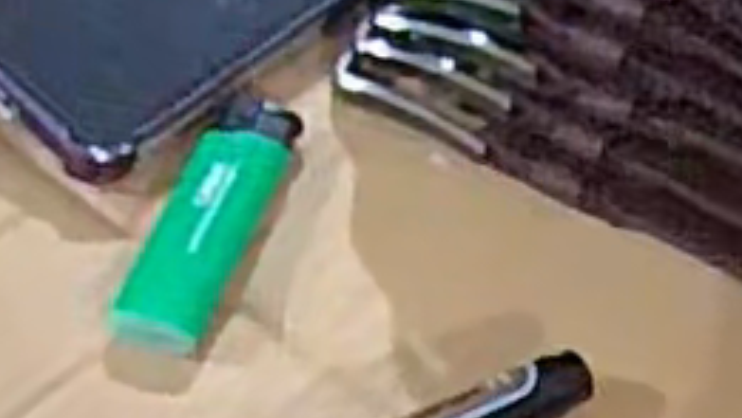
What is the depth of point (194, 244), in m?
0.41
